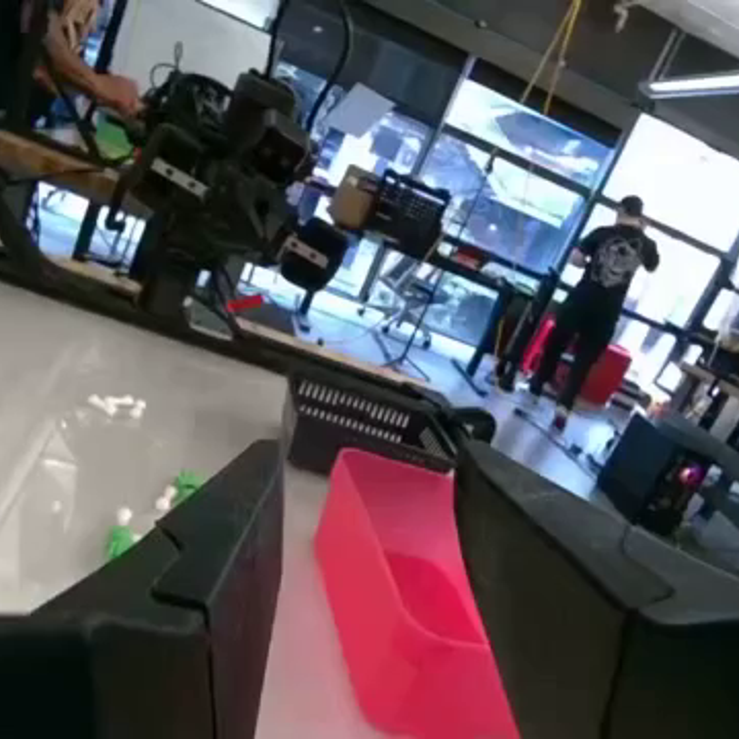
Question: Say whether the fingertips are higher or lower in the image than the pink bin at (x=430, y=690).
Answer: higher

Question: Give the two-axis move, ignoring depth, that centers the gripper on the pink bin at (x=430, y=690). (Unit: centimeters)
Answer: right by 3.9 cm, down by 19.6 cm

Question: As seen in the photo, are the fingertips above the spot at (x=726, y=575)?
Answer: yes

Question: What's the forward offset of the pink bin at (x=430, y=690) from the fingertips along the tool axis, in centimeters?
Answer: approximately 14.2 cm

